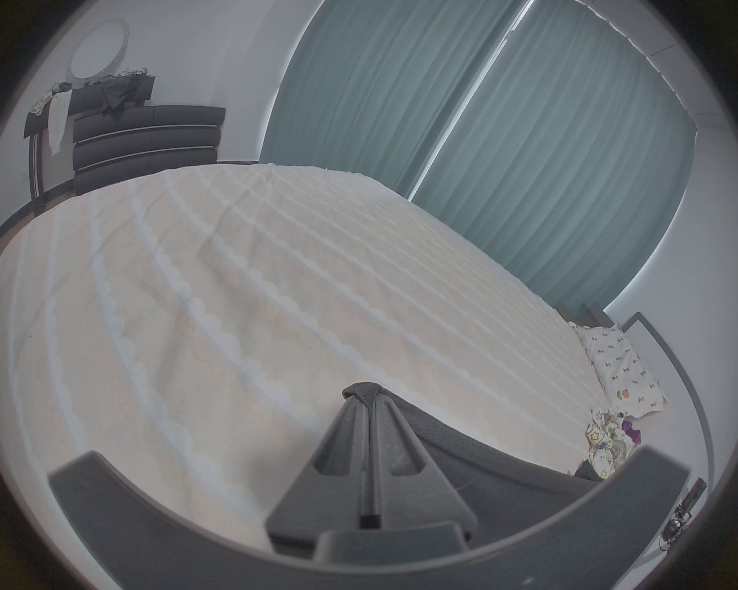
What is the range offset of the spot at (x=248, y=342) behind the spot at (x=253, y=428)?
4.4 centimetres
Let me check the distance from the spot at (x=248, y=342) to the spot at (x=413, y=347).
18.4 centimetres
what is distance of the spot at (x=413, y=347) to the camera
24.3 centimetres
